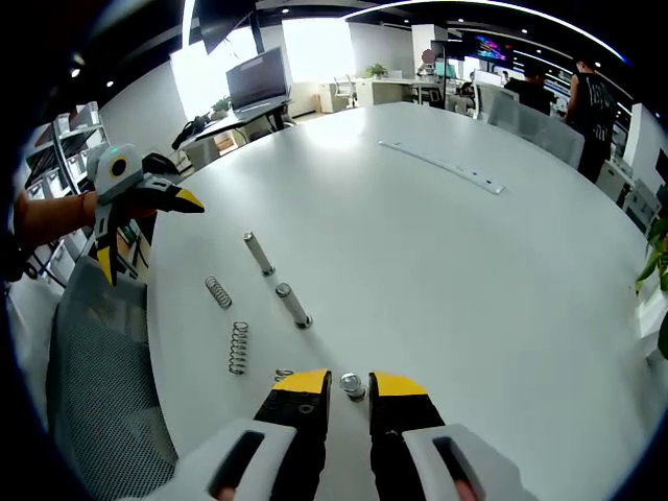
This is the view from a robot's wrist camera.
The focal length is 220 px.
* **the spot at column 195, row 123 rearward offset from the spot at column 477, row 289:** 1524 mm.
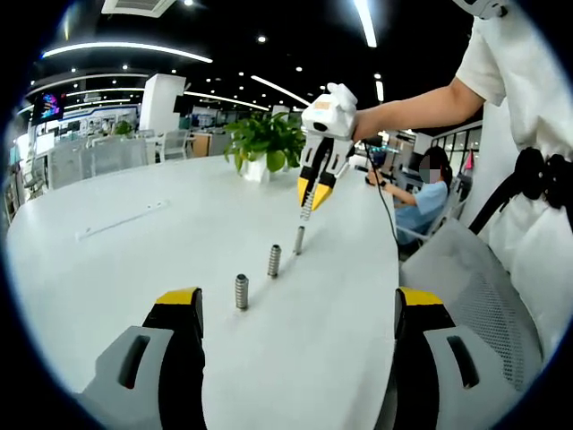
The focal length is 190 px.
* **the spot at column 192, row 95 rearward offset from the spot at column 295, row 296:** 4535 mm.
